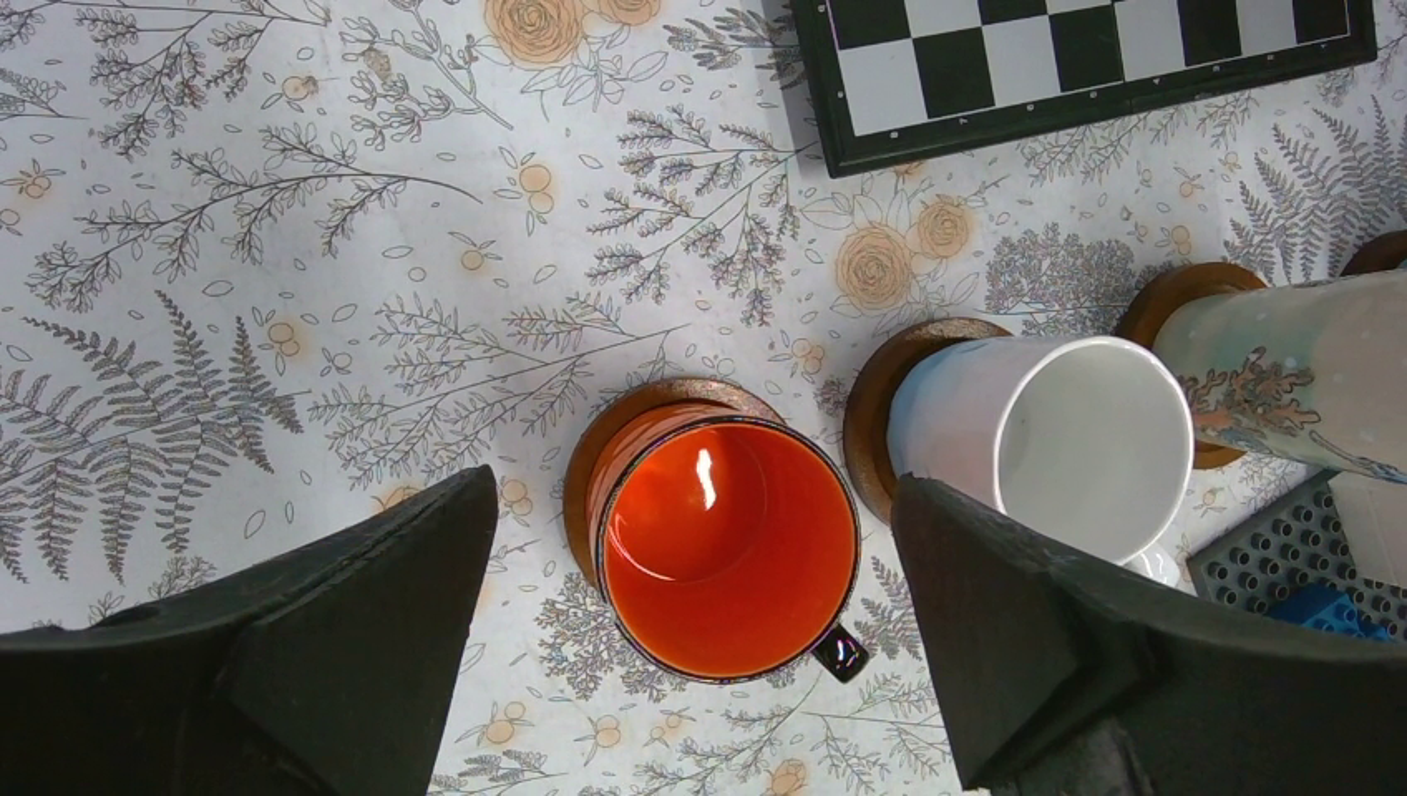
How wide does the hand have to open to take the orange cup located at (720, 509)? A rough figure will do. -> 9 cm
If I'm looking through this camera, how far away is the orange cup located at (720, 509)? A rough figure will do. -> 31 cm
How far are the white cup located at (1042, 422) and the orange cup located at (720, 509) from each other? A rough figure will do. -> 16 cm
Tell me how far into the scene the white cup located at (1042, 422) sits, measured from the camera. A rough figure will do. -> 33 cm
